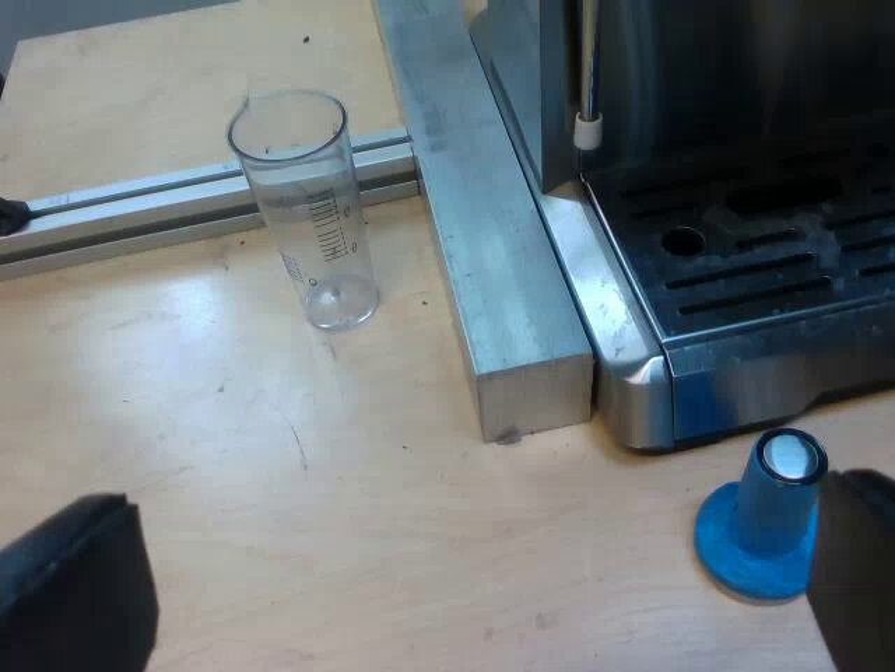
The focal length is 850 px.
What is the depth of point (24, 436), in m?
0.42
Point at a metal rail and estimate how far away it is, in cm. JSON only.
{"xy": [140, 210], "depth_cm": 47.8}
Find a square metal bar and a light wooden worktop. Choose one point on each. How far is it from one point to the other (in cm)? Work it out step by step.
Square metal bar: pixel (490, 252), depth: about 39.9 cm
Light wooden worktop: pixel (280, 490), depth: about 38.6 cm
Gap in the image plane: about 14.6 cm
Depth gap = 39.9 - 38.6 = 1.3 cm
Straight-line distance = sqrt(gap in the image plane^2 + depth gap^2) = sqrt(14.6^2 + 1.3^2) = 14.7 cm
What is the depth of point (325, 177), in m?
0.37
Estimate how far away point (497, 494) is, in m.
0.37
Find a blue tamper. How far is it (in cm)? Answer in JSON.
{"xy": [767, 521], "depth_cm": 31.0}
